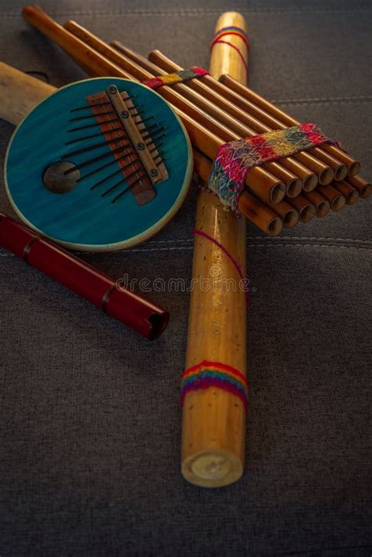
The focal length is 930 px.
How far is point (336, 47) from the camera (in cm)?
107.5
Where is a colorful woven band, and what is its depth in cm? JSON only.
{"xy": [257, 155], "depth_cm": 78.8}
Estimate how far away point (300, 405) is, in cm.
73.7
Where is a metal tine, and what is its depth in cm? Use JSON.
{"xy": [104, 145], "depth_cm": 83.5}
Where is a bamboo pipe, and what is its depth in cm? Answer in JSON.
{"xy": [217, 326], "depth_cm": 73.6}
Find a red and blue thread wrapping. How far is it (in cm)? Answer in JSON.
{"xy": [175, 77], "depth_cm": 89.0}
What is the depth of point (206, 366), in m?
0.712
